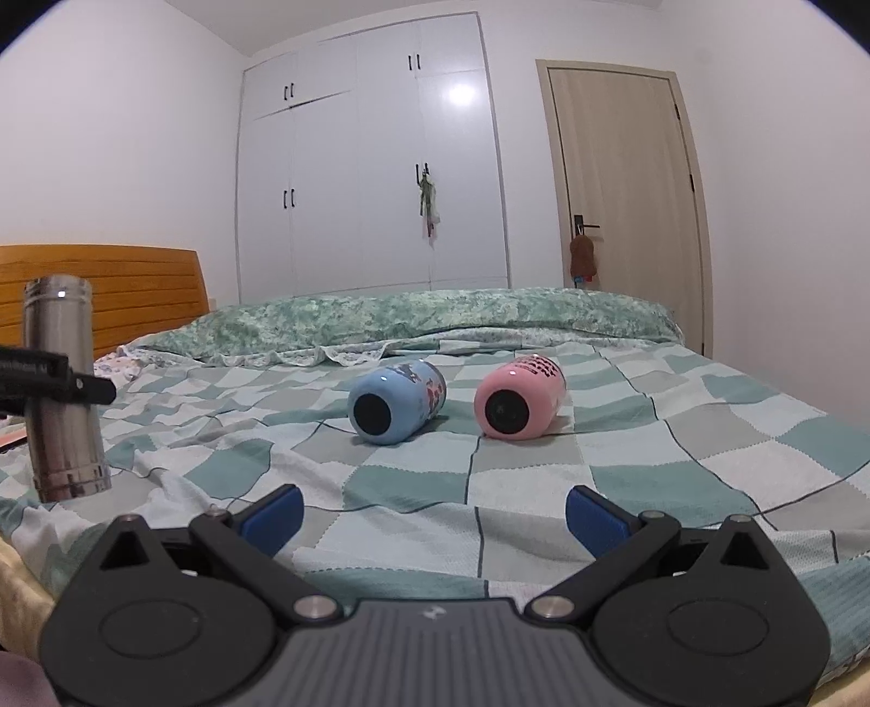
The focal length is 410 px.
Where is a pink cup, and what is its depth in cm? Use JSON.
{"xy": [517, 401], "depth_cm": 37.9}
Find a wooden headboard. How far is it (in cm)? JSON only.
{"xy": [146, 290], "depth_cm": 151.9}
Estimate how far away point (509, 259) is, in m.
2.084
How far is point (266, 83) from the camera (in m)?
2.024
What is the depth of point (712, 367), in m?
0.533
